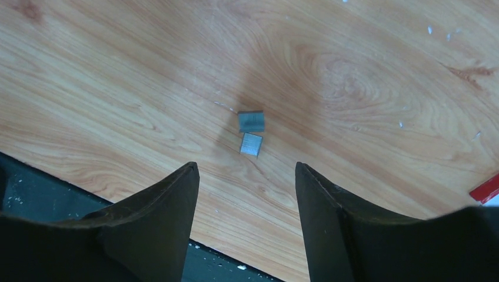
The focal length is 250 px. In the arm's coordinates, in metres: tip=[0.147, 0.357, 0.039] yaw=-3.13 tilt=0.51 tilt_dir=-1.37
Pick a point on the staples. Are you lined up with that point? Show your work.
Staples: pixel (251, 121)
Spot straight below the gripper: (242, 152)
Error right in the image ≈ 0.006 m
Error up in the image ≈ 0.022 m
Image right, in the arm's axes = (cos(yaw), sin(yaw)) = (cos(-3.13), sin(-3.13)) = (-1.000, -0.012)
Image up, in the arm's axes = (-sin(yaw), cos(yaw)) = (0.012, -1.000)
Move = error right × image right + error up × image up = 0.006 × (-1.000, -0.012) + 0.022 × (0.012, -1.000) = (-0.006, -0.022) m
New position = tip + move = (0.147, 0.357) + (-0.006, -0.022) = (0.141, 0.335) m
Length of the move = √((-0.006)² + (-0.022)²) = 0.023 m
Lined up (within 0.02 m)? 0.023 ≥ 0.02, so no
